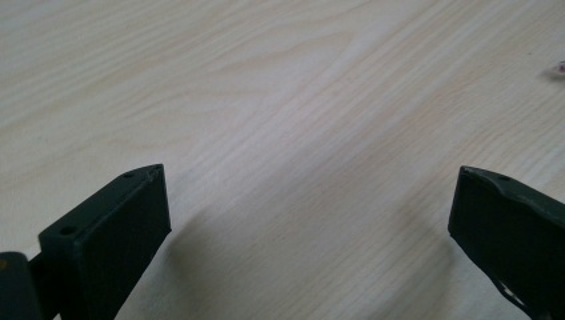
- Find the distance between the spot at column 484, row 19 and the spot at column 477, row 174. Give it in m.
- My estimate is 0.121 m.
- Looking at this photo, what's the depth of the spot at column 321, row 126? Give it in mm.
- Estimated at 124 mm.
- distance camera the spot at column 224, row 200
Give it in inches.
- 4.3 in or so.
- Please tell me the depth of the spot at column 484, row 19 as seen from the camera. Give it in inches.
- Depth: 6.0 in.
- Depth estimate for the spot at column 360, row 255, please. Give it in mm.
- About 101 mm.
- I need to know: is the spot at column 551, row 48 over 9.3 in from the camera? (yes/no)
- no
